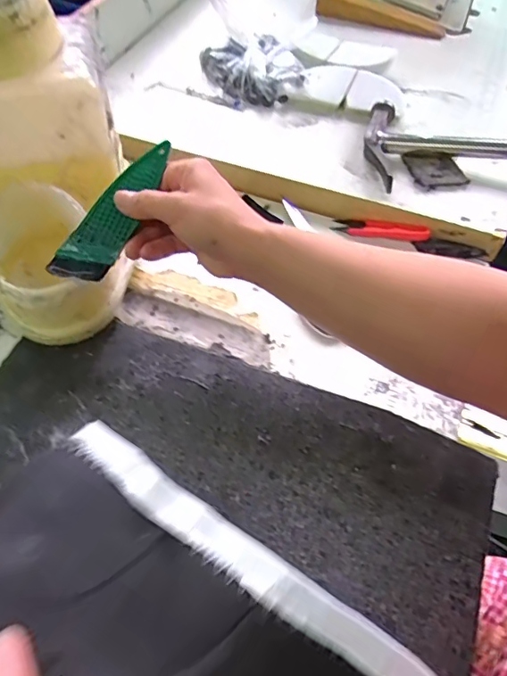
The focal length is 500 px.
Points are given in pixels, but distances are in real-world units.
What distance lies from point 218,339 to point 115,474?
240 millimetres

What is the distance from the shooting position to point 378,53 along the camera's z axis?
698mm

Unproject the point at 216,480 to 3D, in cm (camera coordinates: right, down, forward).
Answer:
(-2.7, 10.6, 36.8)

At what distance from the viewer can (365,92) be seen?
0.659m

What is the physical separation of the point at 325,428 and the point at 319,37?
2.365ft

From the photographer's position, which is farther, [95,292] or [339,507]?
[95,292]

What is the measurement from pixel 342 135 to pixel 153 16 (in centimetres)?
40.1

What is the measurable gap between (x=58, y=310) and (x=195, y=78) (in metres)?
0.450

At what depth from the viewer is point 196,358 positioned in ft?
1.411

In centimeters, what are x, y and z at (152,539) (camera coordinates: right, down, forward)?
(-4.8, 9.5, 23.4)

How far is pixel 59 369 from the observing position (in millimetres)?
420

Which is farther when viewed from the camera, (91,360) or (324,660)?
(91,360)

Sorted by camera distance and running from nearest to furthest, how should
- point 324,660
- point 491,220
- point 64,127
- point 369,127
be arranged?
point 324,660
point 64,127
point 491,220
point 369,127

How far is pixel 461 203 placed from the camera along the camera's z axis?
53.6 cm

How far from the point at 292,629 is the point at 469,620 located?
18.6 cm

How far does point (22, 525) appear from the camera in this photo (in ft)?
0.750

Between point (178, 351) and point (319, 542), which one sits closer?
point (319, 542)

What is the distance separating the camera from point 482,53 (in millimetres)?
813

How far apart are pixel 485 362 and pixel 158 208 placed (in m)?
0.254

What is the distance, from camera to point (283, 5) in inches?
35.44

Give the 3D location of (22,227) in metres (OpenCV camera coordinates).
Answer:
(-0.196, -0.093, 0.421)

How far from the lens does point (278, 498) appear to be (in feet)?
1.187

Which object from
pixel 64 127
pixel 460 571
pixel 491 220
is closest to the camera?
pixel 460 571
